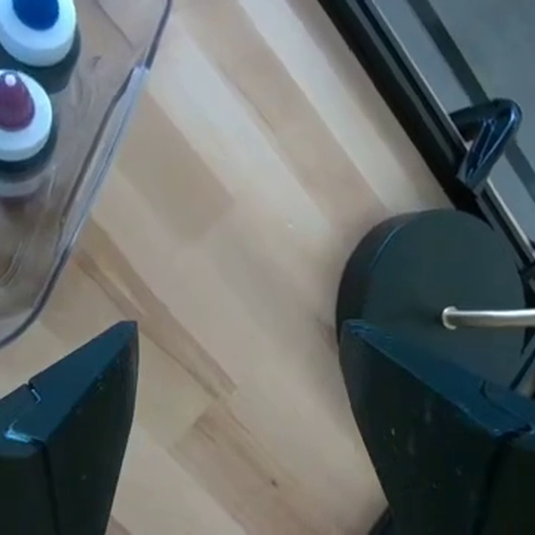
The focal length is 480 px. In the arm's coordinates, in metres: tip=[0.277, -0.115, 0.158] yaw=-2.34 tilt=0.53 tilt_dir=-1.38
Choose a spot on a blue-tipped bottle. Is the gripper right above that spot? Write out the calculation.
Blue-tipped bottle: at (31, 24)
Spot straight below the gripper: (127, 317)
Offset right in the image ≈ -0.052 m
Offset up in the image ≈ 0.106 m
Image right, in the arm's axes = (cos(yaw), sin(yaw)) = (cos(-2.34), sin(-2.34)) = (-0.696, -0.718)
Image up, in the arm's axes = (-sin(yaw), cos(yaw)) = (0.718, -0.696)
Move = offset right · image right + offset up · image up = -0.052 · (-0.696, -0.718) + 0.106 · (0.718, -0.696) = (0.112, -0.036) m
New position = tip + move = (0.277, -0.115) + (0.112, -0.036) = (0.389, -0.151) m
Distance to move = √(0.112² + (-0.036)²) = 0.118 m
Lined up (within 0.02 m)? 0.118 ≥ 0.02, so no
